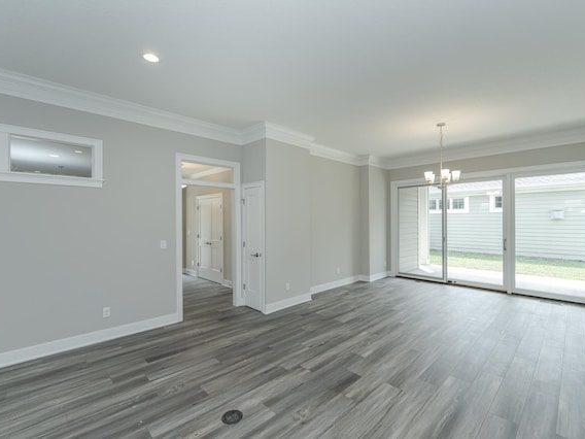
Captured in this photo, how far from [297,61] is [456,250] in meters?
5.79

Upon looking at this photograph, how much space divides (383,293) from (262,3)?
530 centimetres

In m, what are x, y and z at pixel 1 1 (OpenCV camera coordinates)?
(-2.11, -1.58, 2.08)

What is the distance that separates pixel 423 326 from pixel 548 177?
13.4 feet

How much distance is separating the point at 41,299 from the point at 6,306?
278mm

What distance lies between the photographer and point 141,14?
217 centimetres

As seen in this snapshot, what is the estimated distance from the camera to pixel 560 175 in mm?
5108

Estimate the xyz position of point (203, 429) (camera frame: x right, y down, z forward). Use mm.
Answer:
(-659, 1559, 2071)

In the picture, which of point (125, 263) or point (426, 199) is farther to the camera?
point (426, 199)

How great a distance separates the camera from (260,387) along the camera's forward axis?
2580 millimetres

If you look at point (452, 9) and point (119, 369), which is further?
point (119, 369)

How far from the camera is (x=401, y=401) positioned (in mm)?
2338

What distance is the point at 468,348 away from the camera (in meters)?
3.25

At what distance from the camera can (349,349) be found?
3.30 metres

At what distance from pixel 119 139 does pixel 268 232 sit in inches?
98.1

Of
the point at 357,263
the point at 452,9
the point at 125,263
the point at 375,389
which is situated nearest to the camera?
the point at 452,9

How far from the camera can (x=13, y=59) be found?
2801 millimetres

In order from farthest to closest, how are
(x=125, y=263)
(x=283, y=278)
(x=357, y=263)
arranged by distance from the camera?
(x=357, y=263) → (x=283, y=278) → (x=125, y=263)

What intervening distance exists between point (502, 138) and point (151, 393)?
22.5 ft

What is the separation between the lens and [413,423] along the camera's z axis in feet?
6.82

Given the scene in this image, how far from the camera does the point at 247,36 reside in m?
2.40

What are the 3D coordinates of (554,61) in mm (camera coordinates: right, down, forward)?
(2658, -1599, 2714)

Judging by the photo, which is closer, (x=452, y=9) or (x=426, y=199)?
(x=452, y=9)
